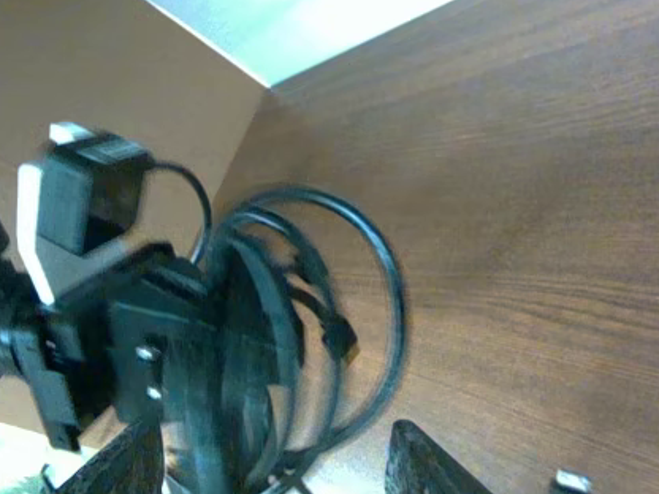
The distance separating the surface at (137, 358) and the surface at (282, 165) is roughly 27 inches.
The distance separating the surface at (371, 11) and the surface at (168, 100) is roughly 17 inches.
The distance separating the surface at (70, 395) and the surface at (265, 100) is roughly 38 inches.
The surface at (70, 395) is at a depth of 8 inches.
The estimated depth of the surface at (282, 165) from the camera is 35 inches.
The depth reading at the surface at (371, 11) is 31 inches.
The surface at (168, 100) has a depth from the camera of 39 inches.
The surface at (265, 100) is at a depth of 43 inches.
